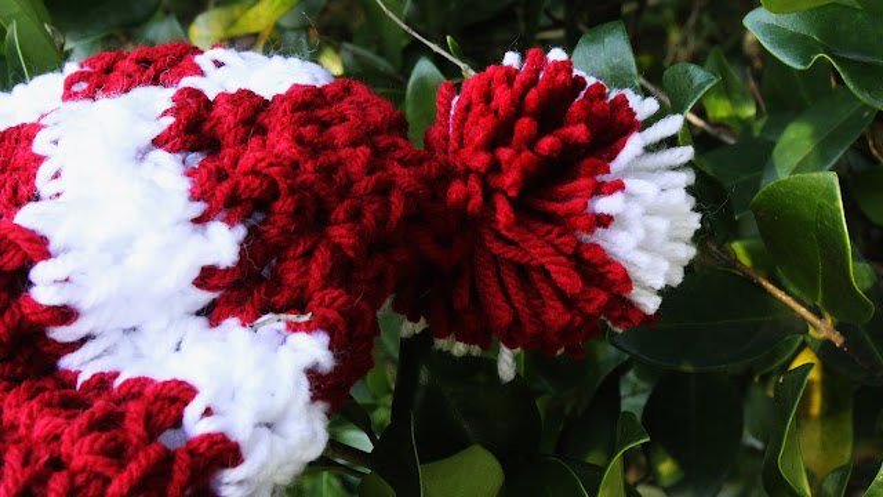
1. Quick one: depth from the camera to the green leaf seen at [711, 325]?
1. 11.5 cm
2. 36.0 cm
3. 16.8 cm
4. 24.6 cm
2
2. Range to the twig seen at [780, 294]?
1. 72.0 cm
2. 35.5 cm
2
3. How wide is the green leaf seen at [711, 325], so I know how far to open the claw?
2.7 cm
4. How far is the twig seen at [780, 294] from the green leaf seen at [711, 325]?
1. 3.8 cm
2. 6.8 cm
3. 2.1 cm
3
